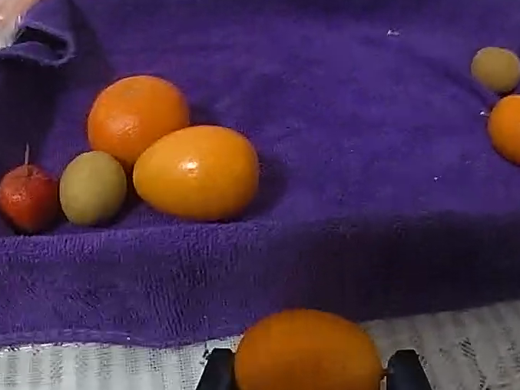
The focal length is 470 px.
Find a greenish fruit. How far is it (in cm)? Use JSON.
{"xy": [91, 182], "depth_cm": 14.0}
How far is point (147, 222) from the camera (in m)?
0.155
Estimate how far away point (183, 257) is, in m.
0.113
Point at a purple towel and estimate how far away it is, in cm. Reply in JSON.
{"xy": [301, 54], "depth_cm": 24.0}
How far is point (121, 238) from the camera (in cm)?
10.9
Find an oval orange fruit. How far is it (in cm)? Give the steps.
Pixel: (309, 369)
Endpoints: (234, 371), (382, 371)
Size in pixels = 382 - 234 = 148 px
True size ≈ 3.6 cm
Depth = focal length × true size / size in pixels = 470 × 3.6 / 148 = 11.4 cm
